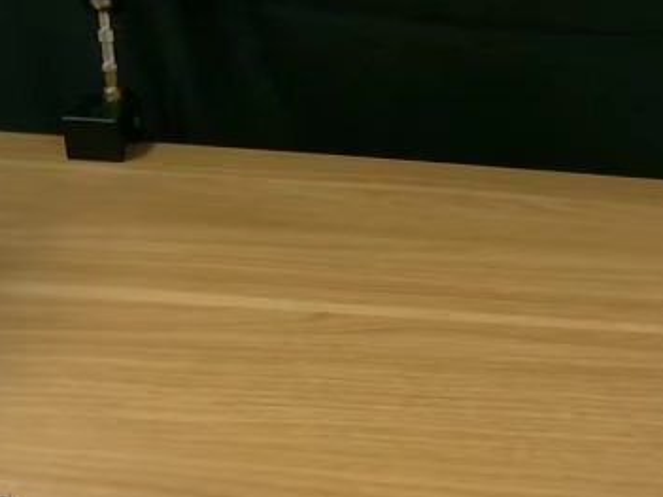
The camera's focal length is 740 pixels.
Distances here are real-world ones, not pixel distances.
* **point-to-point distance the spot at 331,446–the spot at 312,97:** 46cm.
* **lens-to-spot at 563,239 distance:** 50cm.
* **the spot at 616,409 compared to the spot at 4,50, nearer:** The spot at 616,409.
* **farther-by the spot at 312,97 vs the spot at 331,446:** 39cm.
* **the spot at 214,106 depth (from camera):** 73cm.
